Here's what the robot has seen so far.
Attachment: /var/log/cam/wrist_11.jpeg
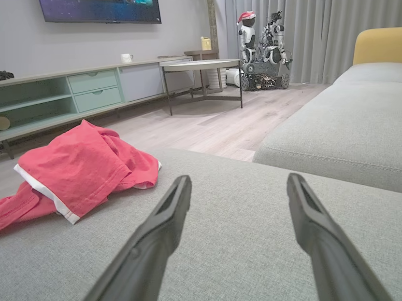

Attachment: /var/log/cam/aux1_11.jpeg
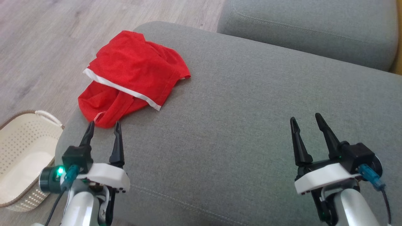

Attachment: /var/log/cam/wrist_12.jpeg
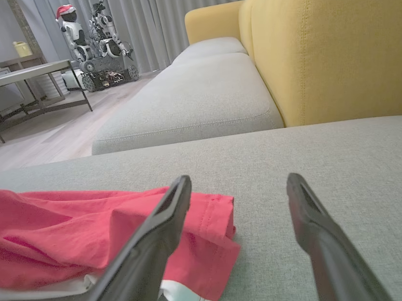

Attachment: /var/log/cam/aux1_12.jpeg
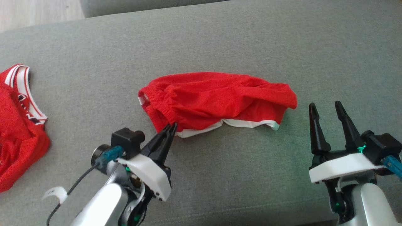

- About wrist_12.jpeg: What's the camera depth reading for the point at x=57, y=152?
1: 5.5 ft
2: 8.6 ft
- 1
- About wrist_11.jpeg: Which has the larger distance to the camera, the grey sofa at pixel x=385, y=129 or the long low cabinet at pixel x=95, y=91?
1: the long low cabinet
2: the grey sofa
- 1
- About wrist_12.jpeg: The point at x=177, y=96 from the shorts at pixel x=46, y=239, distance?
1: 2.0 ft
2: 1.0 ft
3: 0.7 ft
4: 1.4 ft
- 1
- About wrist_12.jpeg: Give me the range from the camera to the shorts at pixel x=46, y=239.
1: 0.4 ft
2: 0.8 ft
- 2
